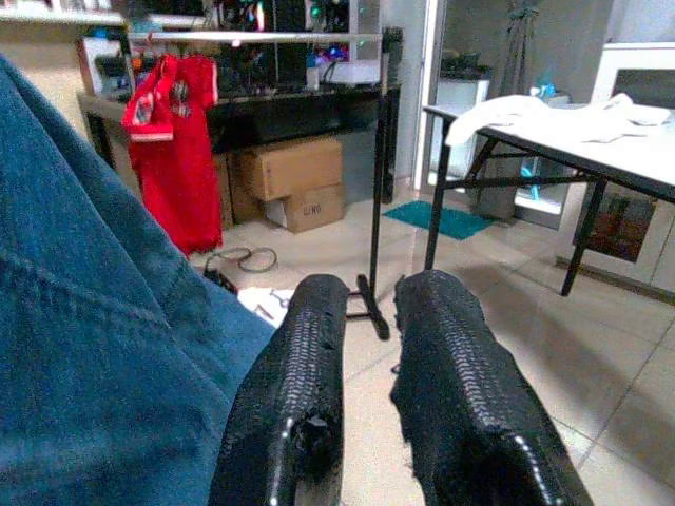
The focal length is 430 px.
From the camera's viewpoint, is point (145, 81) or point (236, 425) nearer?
point (236, 425)

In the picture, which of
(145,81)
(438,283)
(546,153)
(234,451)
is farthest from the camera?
(145,81)

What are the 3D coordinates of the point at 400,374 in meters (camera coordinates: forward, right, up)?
(0.076, 0.011, -0.023)

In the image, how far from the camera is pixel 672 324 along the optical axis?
4.298 feet

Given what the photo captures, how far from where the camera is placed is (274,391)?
0.061 m

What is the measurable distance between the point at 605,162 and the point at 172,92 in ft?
3.304

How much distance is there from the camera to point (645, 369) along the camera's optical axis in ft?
3.778

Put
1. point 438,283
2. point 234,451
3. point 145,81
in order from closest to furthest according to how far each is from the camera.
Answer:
point 234,451, point 438,283, point 145,81

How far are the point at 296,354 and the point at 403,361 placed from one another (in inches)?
0.82

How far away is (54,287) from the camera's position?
132mm

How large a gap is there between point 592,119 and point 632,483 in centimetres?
77.5

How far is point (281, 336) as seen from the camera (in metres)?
0.071

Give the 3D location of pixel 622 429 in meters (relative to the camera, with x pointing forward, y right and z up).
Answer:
(0.998, 0.672, -0.431)

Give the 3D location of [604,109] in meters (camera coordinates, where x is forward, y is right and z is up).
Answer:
(0.983, 0.620, 0.318)

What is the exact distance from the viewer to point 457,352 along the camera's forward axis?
0.065 metres

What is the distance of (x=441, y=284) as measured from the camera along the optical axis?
0.285 ft

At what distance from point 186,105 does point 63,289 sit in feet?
3.692

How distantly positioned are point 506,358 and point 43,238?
0.447 feet

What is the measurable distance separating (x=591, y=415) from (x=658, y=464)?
0.145 metres

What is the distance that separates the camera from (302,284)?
0.096 metres

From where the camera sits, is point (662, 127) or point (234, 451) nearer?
point (234, 451)

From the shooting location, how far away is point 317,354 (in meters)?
0.066

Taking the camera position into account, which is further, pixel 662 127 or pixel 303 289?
pixel 662 127
